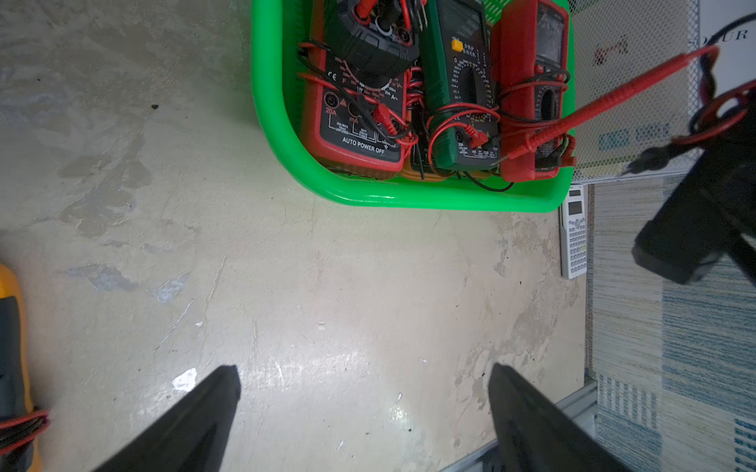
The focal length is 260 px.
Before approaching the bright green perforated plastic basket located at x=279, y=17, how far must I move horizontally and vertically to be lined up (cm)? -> Left: 4.8cm / up: 12.1cm.
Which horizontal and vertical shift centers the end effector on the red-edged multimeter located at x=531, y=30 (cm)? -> Right: 16.2cm / up: 13.4cm.
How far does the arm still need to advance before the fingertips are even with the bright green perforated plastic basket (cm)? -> 12.2cm.
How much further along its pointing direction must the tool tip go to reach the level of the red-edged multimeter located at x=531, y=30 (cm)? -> 24.7cm.
